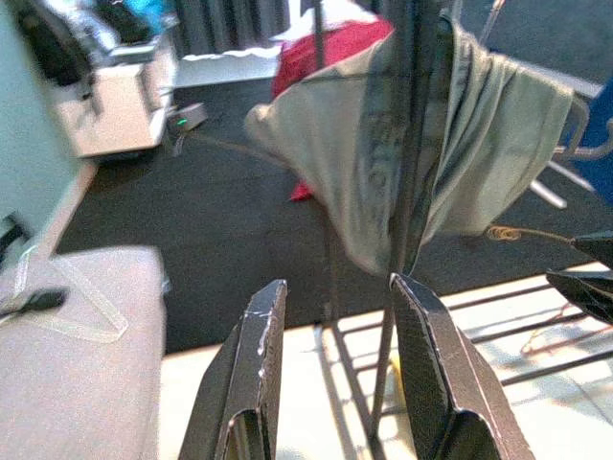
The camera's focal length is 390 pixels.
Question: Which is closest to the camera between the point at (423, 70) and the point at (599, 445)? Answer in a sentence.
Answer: In the depth comparison of the point at (423, 70) and the point at (599, 445), the closer one is the point at (423, 70).

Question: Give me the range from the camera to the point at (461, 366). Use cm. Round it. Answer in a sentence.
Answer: The camera sees the point at (461, 366) at a depth of 7 cm.

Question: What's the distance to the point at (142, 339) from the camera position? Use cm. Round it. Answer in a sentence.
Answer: From the viewpoint of this photo, the point at (142, 339) is 58 cm away.

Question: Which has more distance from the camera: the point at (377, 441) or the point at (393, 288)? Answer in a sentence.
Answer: For the point at (393, 288) versus the point at (377, 441), the deeper object is the point at (377, 441).

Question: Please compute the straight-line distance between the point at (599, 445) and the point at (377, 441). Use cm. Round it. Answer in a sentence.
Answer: The distance of the point at (599, 445) from the point at (377, 441) is about 42 cm.

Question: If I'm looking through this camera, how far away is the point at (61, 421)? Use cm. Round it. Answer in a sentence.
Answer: The estimated depth of the point at (61, 421) from the camera is 47 cm.

